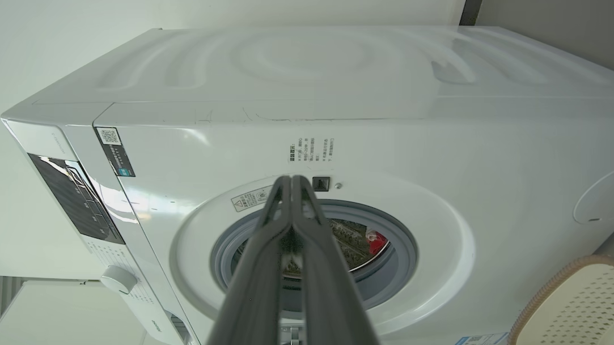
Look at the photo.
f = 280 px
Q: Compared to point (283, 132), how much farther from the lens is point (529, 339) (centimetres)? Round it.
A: 19
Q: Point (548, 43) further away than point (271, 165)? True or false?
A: true
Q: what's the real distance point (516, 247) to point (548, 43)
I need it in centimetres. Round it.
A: 44
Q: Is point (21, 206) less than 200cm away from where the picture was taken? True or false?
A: true
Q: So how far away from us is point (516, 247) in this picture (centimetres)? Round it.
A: 43
